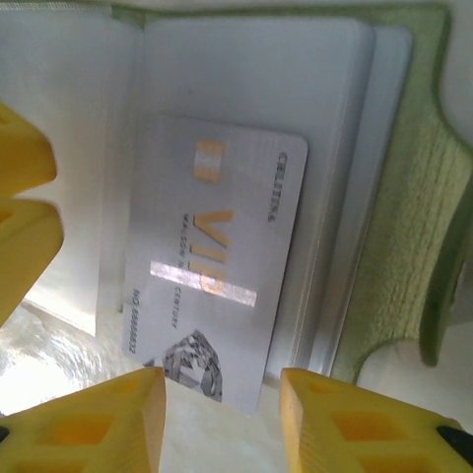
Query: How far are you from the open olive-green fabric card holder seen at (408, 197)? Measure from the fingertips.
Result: 6.4 centimetres
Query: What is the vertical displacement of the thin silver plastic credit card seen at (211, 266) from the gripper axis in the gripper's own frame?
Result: 1.5 centimetres up
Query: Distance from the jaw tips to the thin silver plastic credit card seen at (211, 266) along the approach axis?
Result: 3.3 centimetres
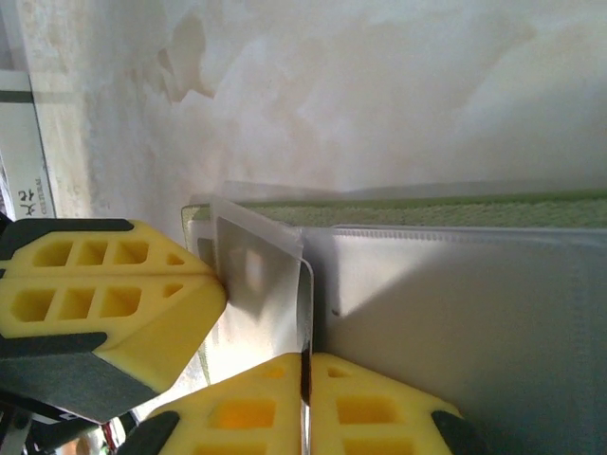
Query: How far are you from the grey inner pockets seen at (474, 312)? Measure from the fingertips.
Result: 4.5 centimetres
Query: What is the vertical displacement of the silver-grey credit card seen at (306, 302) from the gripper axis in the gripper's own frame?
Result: 1.4 centimetres up
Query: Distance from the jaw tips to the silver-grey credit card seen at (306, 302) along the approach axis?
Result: 1.0 centimetres
